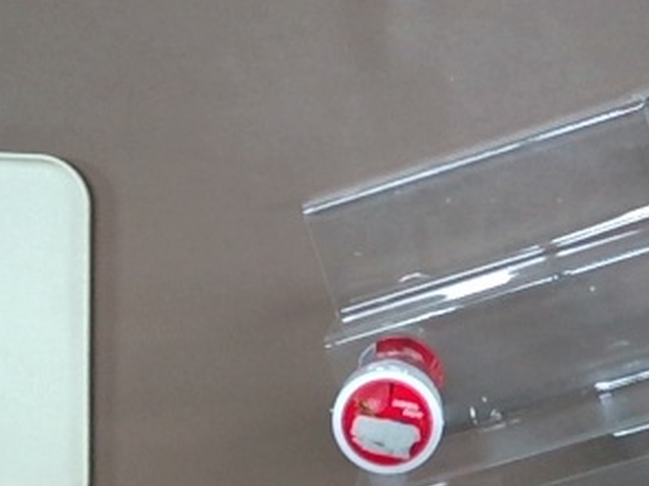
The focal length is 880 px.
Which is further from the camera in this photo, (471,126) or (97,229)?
(97,229)

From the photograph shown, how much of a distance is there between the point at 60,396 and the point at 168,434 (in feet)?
0.255

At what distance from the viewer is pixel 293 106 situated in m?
0.571

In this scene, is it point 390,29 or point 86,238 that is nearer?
point 390,29

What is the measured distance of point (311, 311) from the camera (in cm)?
58.4

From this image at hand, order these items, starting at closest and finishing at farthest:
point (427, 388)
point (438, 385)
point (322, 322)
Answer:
point (427, 388) → point (438, 385) → point (322, 322)

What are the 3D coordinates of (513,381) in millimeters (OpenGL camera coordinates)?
(124, -91, -564)

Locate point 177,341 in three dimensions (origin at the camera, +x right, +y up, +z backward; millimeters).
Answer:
(-98, -67, -602)

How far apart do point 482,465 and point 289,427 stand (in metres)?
0.137

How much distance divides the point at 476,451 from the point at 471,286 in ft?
0.347

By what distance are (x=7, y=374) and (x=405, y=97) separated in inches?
13.02

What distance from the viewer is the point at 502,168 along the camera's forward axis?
0.548 metres

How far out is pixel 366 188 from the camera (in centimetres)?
56.5

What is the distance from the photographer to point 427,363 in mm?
442

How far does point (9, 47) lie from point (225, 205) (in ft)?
0.572

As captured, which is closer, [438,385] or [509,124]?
[438,385]

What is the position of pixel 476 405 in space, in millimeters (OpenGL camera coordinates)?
(100, -108, -568)

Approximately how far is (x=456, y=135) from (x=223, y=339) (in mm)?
207

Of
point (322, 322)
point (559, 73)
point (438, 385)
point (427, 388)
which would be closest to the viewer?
point (427, 388)

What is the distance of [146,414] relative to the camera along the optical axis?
0.612 m

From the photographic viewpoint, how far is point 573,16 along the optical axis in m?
0.533

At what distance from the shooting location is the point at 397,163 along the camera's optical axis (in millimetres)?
561

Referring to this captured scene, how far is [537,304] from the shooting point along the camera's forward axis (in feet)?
1.825
